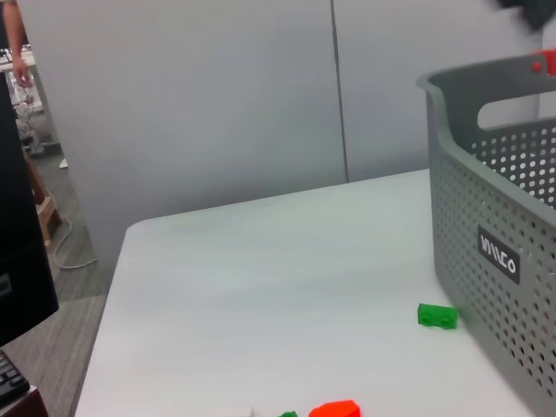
[INFO] nearer item, point (212, 144) vs point (529, 407): Point (529, 407).
[INFO] nearer item, point (538, 223) vs point (241, 312): Point (538, 223).
[INFO] nearer item, point (277, 131) vs point (207, 282): Point (207, 282).
[INFO] point (529, 407)–point (212, 144) distance: 532 millimeters.
[INFO] est. distance point (538, 223) to point (207, 282): 365 millimeters.
[INFO] estimated depth of point (554, 222): 290 millimeters.
[INFO] point (277, 131) to point (554, 222) straight line: 515 millimeters.
